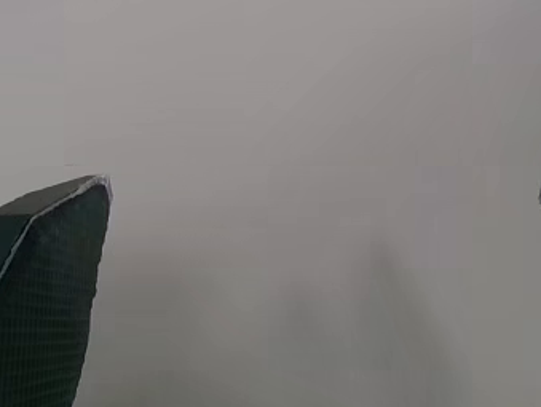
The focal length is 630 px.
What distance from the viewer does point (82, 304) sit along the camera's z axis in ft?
0.292

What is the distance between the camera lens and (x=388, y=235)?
0.156m

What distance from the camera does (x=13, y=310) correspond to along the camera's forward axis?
0.067 metres

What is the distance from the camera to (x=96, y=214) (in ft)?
0.317

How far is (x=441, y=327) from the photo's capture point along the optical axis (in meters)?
0.139

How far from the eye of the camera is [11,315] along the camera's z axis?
0.219 feet

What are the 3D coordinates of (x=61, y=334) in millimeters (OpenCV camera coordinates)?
(-26, 16, 80)

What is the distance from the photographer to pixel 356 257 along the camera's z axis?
15.3 centimetres

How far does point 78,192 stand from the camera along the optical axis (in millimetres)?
89

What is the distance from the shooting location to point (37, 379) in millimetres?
73
